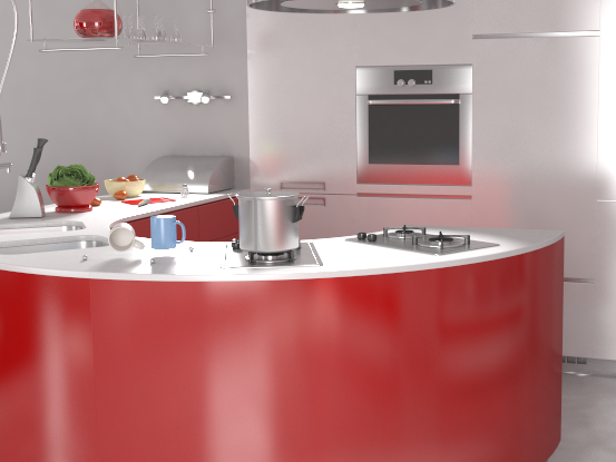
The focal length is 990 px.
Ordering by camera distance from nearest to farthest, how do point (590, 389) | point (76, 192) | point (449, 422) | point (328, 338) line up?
point (328, 338) → point (449, 422) → point (76, 192) → point (590, 389)

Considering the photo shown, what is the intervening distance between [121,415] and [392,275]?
88 centimetres

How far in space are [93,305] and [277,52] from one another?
2.57 metres

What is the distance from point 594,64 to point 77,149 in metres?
2.88

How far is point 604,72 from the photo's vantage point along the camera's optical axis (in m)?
4.55

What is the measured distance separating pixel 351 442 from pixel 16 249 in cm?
141

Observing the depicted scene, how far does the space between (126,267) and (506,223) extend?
2426 mm

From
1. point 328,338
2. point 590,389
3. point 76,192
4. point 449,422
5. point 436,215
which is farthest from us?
point 436,215

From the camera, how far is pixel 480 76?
15.6 feet

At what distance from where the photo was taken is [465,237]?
3.21 m

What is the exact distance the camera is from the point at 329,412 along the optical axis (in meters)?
2.86

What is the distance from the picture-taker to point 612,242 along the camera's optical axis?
464cm

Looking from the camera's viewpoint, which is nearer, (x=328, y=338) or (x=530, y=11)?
(x=328, y=338)

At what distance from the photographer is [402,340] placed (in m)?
2.91

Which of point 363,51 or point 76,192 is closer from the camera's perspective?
point 76,192

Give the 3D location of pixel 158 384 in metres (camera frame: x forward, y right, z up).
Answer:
(2.85, -0.43, -0.44)

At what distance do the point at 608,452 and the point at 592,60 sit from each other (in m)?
1.84

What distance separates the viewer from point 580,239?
4.70 m

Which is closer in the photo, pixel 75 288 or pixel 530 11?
pixel 75 288

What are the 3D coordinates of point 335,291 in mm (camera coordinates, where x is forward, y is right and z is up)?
(2820, 80, -171)

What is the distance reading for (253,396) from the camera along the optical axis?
2.83 metres

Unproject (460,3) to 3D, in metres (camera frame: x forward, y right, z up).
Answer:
(4.75, 0.74, 1.10)

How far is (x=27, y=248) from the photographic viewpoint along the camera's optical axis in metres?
3.53
